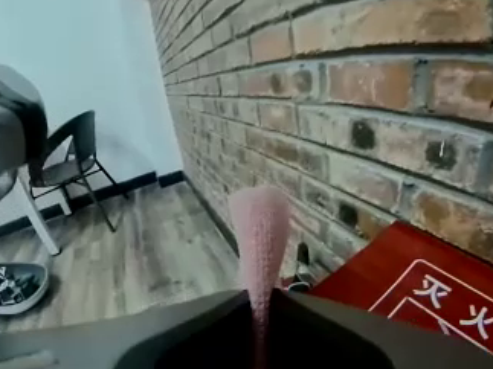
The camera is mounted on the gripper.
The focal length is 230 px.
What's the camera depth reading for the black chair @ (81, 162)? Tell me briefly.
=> Roughly 1.116 meters.
